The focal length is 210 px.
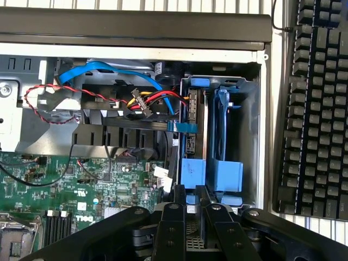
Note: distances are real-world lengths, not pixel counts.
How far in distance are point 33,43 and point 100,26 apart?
0.06 m

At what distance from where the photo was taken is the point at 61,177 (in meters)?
0.33

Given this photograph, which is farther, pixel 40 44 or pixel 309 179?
pixel 309 179

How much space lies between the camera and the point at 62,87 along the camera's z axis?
0.630 ft

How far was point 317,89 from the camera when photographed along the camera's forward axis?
0.32m

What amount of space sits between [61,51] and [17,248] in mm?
318

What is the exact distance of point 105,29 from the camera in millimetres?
185

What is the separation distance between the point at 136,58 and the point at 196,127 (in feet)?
0.26

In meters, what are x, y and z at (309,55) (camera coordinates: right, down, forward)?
(0.206, -0.117, 0.322)

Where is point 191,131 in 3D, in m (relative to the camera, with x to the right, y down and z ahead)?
(0.015, -0.001, 0.186)

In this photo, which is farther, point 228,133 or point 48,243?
point 48,243

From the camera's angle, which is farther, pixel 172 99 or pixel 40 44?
pixel 172 99

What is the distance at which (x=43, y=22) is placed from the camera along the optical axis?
187mm

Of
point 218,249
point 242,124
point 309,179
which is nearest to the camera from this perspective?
point 218,249

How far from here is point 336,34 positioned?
12.73 inches

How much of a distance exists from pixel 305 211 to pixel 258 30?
0.871 feet

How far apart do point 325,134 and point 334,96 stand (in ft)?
0.20

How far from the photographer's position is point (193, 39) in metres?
0.18

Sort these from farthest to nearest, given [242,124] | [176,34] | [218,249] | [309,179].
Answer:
1. [309,179]
2. [242,124]
3. [176,34]
4. [218,249]

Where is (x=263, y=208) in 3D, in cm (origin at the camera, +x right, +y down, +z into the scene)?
(7.4, 6.3, 17.6)

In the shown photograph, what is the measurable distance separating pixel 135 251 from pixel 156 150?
23.6cm

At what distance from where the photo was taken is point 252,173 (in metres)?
0.19

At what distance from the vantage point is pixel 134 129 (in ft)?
0.84
